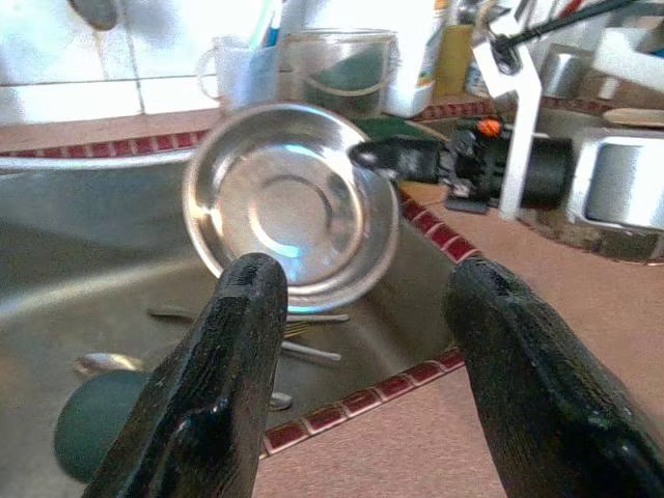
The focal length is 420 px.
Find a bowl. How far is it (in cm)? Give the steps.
Pixel: (273, 187)
Edge pixels: (194, 155), (393, 252)
Size in the image = √((393 - 194)² + (252 - 155)²) = 221 px
True size ≈ 15.2 cm
Distance = focal length · true size / size in the image = 420 · 15.2 / 221 = 28.9 cm
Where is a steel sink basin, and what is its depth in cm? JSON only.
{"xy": [95, 246], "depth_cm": 42.7}
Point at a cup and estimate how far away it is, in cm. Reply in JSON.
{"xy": [245, 70], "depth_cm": 42.6}
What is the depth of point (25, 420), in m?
0.340
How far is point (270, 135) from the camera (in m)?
0.311
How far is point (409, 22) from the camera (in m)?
0.461
